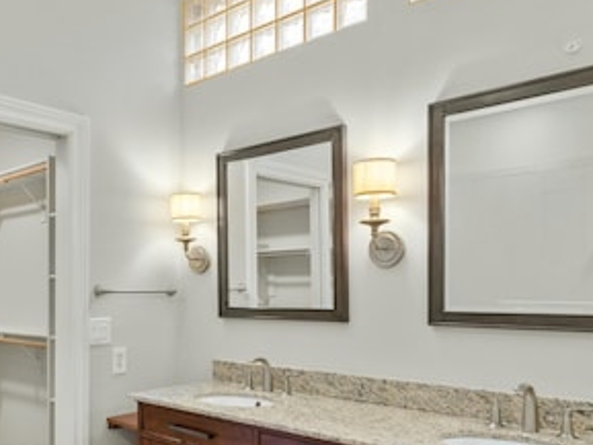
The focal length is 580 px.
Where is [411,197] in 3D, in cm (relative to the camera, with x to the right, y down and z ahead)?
(46, -9, 256)

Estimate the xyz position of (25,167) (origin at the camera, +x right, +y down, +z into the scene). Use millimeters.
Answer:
(-1912, -391, 3880)

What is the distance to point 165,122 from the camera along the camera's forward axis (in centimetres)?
328

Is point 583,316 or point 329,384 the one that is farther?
point 329,384

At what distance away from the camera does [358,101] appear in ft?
9.03

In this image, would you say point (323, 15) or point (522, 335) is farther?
point (323, 15)

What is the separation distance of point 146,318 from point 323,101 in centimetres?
144

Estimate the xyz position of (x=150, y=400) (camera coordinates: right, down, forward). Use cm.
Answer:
(-66, 81, 247)

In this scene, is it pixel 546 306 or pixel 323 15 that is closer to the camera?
pixel 546 306

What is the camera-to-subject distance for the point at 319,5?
295 cm

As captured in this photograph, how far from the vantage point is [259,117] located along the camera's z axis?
3.07 metres

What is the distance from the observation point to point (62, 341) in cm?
268

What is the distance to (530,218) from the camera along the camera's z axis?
7.54ft

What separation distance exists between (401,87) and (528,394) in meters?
1.34

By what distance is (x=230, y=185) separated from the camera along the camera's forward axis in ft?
10.3

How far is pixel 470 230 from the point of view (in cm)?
241

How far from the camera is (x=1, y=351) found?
14.3ft

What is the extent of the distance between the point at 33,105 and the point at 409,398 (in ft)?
6.91

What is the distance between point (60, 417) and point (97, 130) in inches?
57.6

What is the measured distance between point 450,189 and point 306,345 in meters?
0.96

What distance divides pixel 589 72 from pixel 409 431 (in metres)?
1.37
